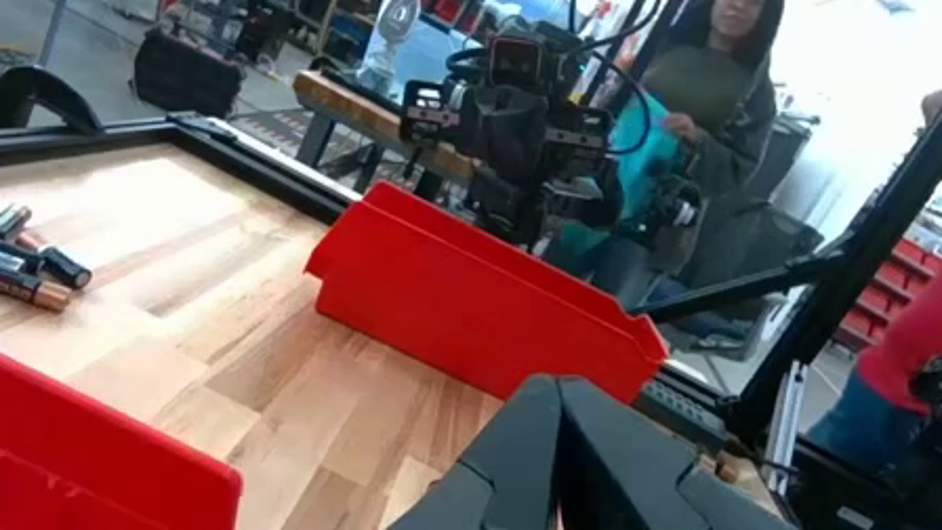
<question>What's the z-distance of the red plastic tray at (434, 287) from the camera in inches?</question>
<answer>21.4 in</answer>
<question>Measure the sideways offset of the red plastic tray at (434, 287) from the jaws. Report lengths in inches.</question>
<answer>2.5 in to the left</answer>
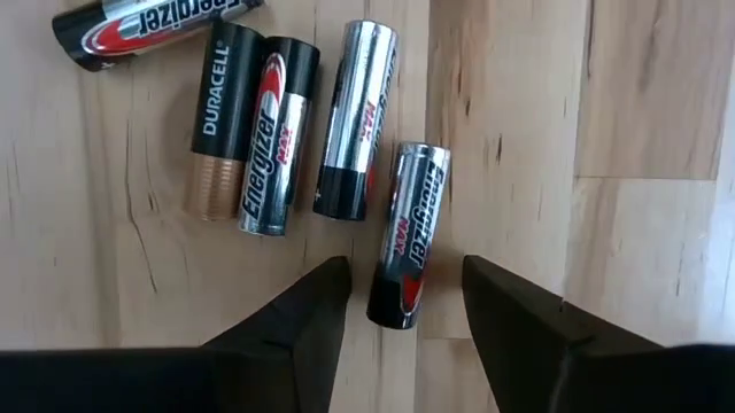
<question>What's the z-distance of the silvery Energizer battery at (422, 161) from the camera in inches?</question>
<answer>3.5 in</answer>
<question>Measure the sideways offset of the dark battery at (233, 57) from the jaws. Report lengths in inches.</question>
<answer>1.7 in to the left</answer>
